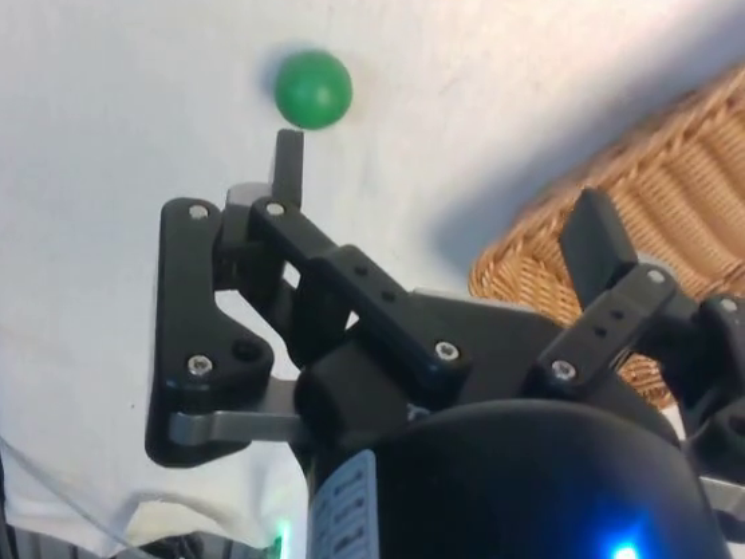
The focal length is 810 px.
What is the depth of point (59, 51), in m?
0.478
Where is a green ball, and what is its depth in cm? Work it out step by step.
Pixel: (314, 87)
Opposite edges: (299, 52), (325, 128)
Span in pixels = √((325 - 299)² + (128 - 52)²) = 80 px
Physical span ≈ 4.3 cm
Distance = focal length · physical span / span in pixels = 810 · 4.3 / 80 = 43.5 cm
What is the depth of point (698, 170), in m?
0.501
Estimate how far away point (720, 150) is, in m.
0.492
